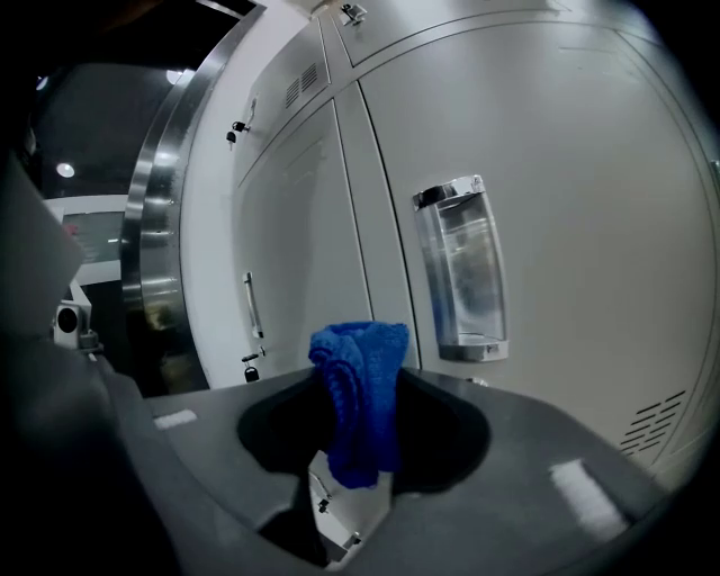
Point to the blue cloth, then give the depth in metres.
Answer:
[362,389], 0.075 metres

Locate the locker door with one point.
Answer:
(586,170)

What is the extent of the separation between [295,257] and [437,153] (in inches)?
5.94

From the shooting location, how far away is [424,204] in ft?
0.30

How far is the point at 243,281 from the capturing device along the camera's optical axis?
0.877 feet

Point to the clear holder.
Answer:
[462, 270]

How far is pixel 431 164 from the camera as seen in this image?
8.7 cm

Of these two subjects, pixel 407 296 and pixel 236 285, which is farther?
pixel 236 285

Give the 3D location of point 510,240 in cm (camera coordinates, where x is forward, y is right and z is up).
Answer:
(7.1, 7.8, 2.4)

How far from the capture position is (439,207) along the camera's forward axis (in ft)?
0.29

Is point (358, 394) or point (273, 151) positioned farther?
point (273, 151)

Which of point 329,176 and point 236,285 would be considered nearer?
point 329,176

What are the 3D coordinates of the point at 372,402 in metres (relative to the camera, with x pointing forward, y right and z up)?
(0.076, 0.006, -0.059)

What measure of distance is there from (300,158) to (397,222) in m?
0.14

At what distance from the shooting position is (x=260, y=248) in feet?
0.71

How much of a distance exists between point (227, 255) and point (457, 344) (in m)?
0.41

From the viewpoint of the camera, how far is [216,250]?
28.4cm

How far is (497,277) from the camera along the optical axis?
76 millimetres

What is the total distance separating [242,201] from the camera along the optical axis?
0.26 metres

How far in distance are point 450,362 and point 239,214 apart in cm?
38.4
